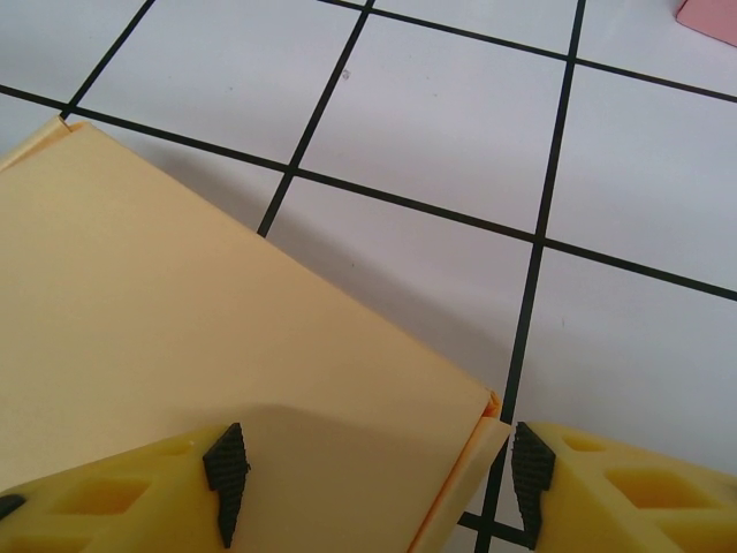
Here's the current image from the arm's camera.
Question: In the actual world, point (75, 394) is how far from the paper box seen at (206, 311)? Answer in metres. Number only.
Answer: 0.033

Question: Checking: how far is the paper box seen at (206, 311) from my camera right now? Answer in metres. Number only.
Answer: 0.109

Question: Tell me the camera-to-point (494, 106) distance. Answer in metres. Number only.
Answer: 0.197

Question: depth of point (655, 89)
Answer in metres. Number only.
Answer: 0.204

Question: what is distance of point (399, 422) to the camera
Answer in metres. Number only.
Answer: 0.103

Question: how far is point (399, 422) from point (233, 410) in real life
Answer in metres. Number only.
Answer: 0.037

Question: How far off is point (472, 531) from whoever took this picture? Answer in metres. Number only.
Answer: 0.132

